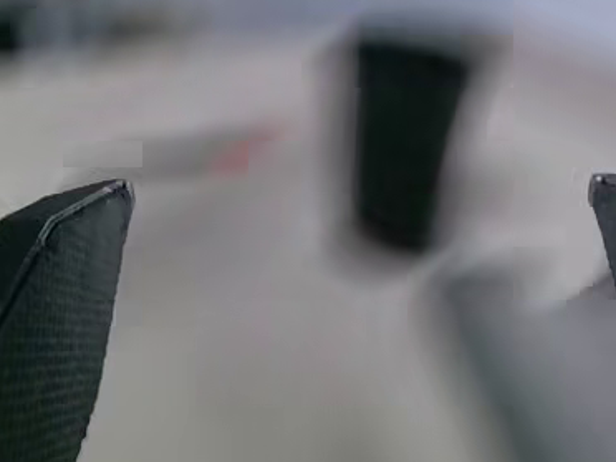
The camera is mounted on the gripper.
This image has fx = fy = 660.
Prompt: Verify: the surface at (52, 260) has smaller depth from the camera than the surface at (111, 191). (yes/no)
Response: yes

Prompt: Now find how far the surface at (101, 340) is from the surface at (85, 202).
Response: 2 centimetres

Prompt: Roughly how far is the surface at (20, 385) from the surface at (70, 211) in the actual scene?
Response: 2 centimetres

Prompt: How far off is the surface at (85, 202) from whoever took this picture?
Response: 8 centimetres

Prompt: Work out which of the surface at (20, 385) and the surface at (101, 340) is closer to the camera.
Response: the surface at (20, 385)

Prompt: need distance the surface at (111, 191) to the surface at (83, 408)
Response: 3 centimetres

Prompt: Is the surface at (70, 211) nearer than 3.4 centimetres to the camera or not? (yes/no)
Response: no

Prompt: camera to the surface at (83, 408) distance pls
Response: 8 centimetres

